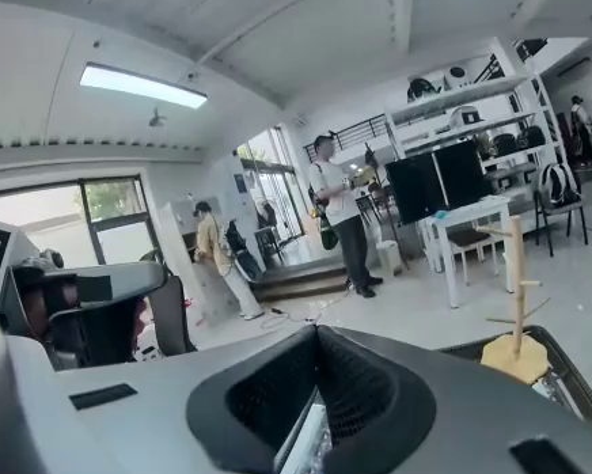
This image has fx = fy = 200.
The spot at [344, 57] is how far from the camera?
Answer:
approximately 2074 millimetres
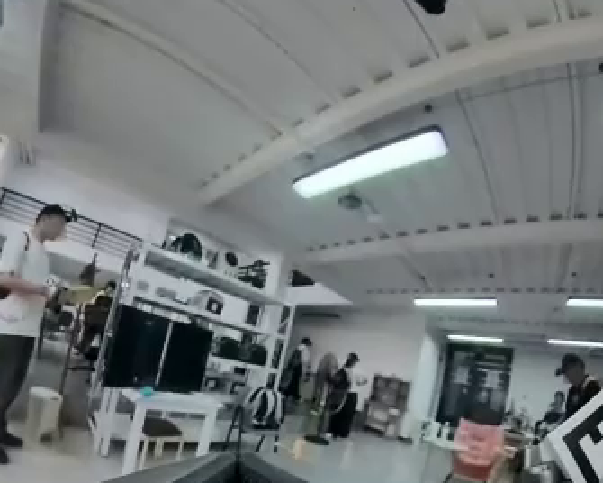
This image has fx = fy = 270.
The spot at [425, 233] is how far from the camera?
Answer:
approximately 3254 millimetres
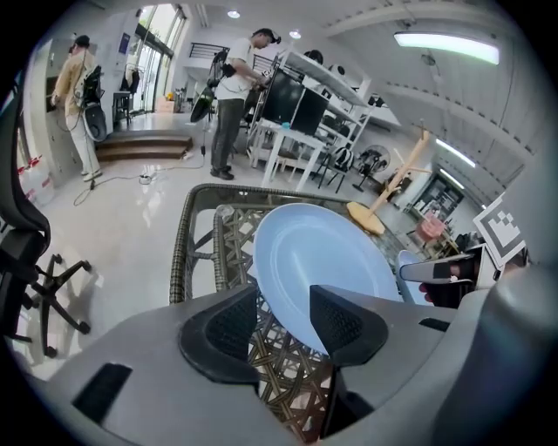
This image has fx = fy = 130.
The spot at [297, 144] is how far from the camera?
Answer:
approximately 1881 millimetres
